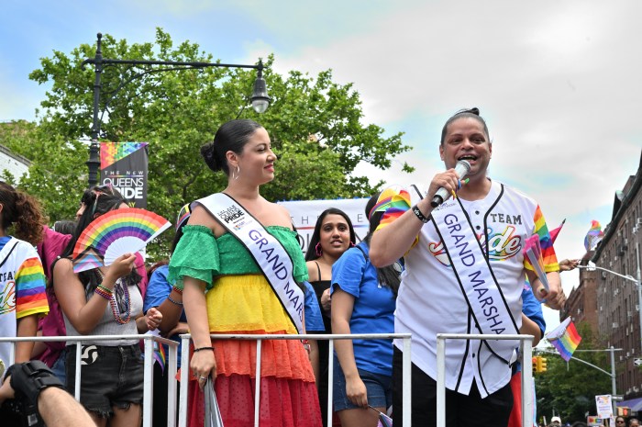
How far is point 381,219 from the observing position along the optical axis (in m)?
3.94

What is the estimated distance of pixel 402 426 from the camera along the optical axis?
3.61 metres

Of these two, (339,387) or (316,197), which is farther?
(316,197)

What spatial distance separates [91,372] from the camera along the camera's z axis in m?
4.46

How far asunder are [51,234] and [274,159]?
5.62ft

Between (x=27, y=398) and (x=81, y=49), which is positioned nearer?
(x=27, y=398)

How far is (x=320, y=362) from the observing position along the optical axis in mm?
5121

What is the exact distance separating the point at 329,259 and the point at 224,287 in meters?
1.97

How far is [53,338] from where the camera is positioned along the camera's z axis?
3859 mm

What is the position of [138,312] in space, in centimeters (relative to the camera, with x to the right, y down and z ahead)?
(-96, 52, 490)

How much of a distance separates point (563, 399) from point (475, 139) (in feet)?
249

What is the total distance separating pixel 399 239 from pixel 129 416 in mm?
1843

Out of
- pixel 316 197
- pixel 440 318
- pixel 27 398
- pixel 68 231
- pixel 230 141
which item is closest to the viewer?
pixel 27 398

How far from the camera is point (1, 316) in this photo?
169 inches

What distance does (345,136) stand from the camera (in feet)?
110

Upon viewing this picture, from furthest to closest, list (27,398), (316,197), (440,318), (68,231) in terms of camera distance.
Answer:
(316,197) > (68,231) > (440,318) > (27,398)

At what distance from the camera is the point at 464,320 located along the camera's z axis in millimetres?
3582

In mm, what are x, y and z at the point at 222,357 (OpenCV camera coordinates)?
(-408, 595, 3863)

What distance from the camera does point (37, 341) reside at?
156 inches

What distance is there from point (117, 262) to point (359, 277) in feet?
4.07

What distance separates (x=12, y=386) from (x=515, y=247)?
2060mm

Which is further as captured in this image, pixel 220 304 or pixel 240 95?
pixel 240 95

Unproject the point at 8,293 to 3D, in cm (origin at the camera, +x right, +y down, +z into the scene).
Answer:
(-145, 37, 433)
